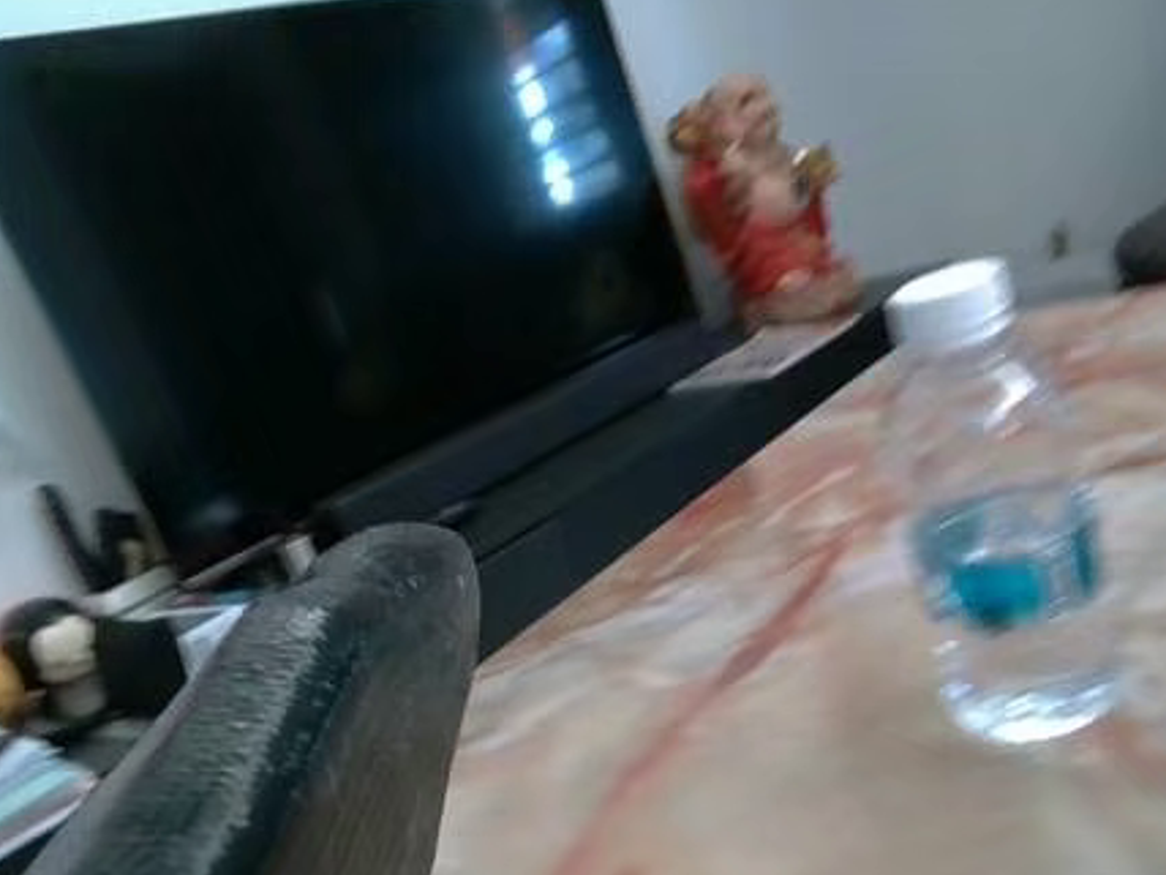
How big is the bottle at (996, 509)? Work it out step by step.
Real span ≈ 13.5 cm
Opposite edges: (941, 270), (1050, 738)
Span in pixels = √((1050 - 941)² + (738 - 270)²) = 481 px
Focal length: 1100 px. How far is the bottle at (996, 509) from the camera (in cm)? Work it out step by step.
Depth = focal length × real span / span in pixels = 1100 × 13.5 / 481 = 30.9 cm
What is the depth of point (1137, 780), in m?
0.293
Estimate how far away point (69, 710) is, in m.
1.126
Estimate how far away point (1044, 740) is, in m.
0.321
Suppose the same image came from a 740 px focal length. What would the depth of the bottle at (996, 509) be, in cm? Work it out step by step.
Depth = focal length × real span / span in pixels = 740 × 13.5 / 481 = 20.8 cm
